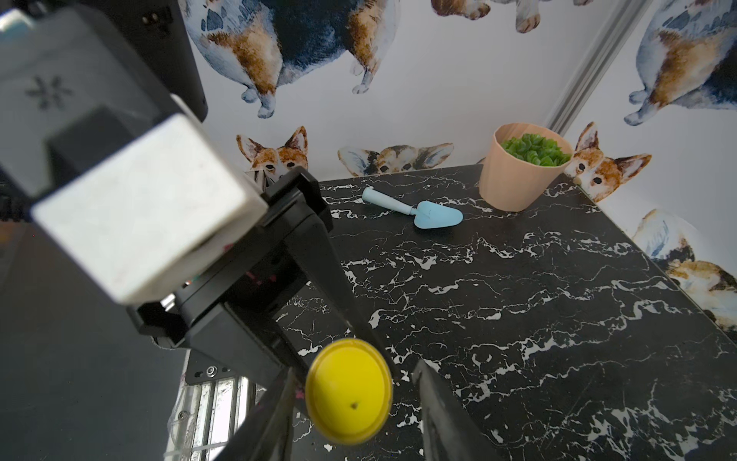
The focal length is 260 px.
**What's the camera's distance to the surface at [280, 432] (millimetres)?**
Roughly 64mm

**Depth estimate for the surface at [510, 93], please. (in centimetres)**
Roughly 55.4cm

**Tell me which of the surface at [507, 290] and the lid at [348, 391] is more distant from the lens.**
The surface at [507, 290]

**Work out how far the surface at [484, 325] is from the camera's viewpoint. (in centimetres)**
Roughly 39.1cm

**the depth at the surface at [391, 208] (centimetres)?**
Roughly 51.8cm

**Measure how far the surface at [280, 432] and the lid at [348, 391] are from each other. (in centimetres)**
Roughly 2.7cm

